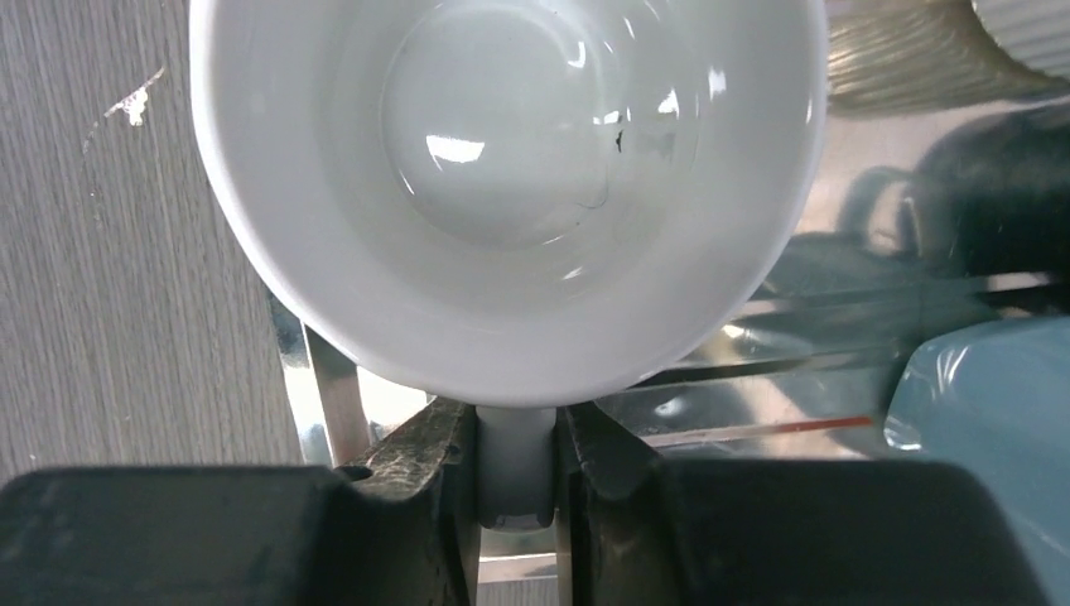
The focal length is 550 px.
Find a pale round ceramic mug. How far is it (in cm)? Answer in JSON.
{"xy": [510, 171], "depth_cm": 14.6}
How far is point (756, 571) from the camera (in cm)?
3.1
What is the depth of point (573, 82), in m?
0.140
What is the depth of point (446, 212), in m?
0.146
